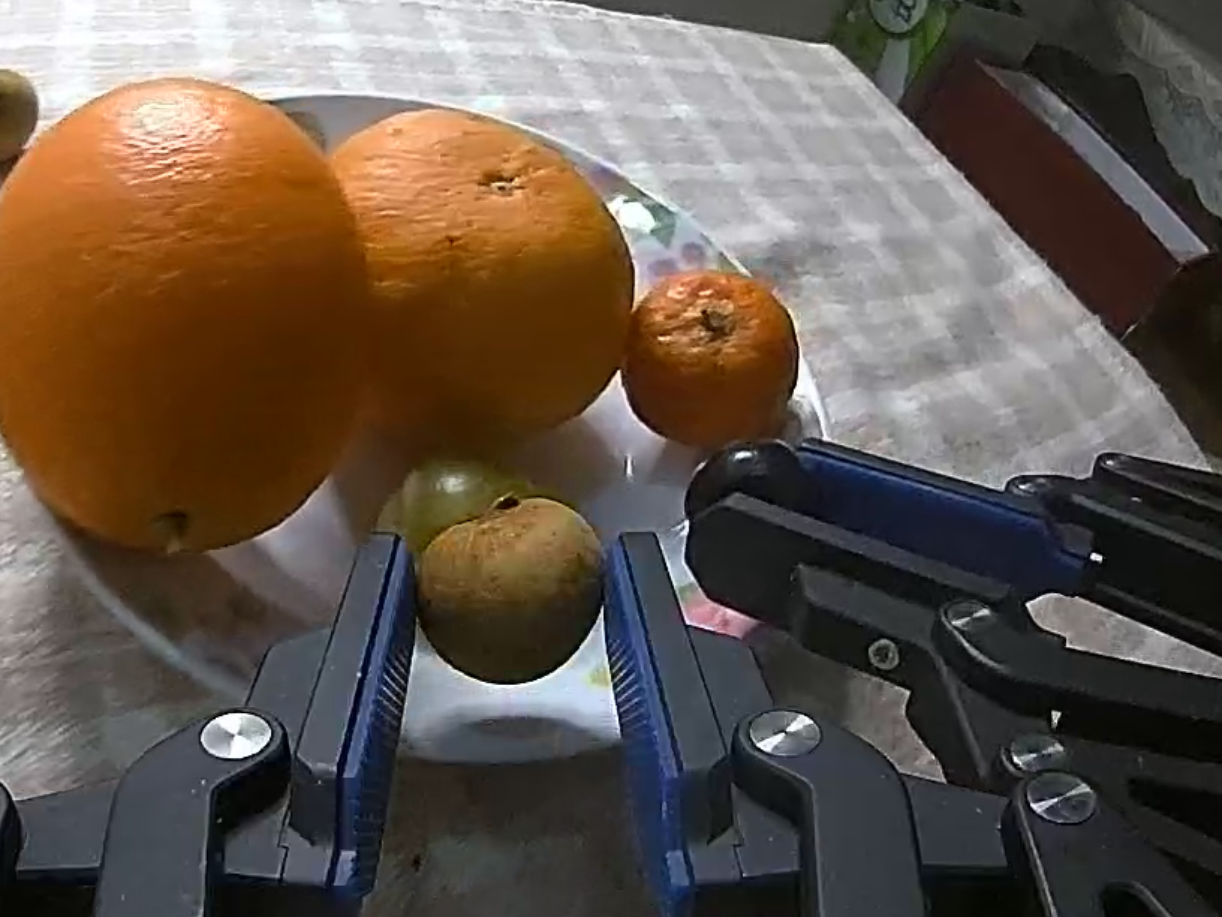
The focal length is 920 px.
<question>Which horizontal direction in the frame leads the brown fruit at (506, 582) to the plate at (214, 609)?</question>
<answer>left</answer>
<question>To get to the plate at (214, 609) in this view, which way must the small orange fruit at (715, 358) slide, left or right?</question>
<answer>left</answer>
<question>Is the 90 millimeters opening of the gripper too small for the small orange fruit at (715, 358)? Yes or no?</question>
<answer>no</answer>
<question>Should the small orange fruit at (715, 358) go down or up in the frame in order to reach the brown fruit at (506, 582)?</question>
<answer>down</answer>
